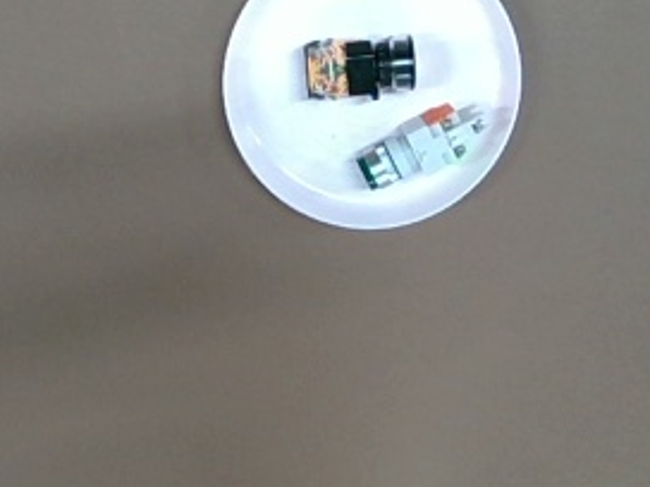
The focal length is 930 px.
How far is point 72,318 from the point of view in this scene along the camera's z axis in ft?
2.05

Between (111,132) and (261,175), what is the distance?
102mm

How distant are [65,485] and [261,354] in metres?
0.17

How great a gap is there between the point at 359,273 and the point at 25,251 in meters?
0.22

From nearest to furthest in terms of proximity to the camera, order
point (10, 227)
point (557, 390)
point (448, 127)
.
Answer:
point (448, 127) → point (10, 227) → point (557, 390)

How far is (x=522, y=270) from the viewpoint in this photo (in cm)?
62.6

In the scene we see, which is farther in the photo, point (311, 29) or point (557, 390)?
point (557, 390)

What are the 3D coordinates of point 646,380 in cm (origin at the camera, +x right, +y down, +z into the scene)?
(21.9, 9.3, 65.2)

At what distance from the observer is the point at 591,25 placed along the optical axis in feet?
1.90

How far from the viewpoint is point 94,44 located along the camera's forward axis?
0.57 metres

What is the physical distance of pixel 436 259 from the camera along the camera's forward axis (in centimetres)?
62.1

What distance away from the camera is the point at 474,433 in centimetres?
65.9

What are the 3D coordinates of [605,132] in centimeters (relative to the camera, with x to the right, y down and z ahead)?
(17.9, -7.2, 60.0)

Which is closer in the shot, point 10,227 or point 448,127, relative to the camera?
point 448,127

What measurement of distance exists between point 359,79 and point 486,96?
0.287 ft

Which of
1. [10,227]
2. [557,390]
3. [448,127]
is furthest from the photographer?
[557,390]

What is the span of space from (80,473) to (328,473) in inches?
6.96

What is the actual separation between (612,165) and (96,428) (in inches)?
15.47

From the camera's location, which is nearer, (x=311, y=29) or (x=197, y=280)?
(x=311, y=29)

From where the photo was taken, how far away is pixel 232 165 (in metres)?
0.60

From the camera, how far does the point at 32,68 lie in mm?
576

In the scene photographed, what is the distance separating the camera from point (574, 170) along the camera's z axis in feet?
1.99

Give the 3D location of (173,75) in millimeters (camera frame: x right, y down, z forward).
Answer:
(-97, -108, 580)
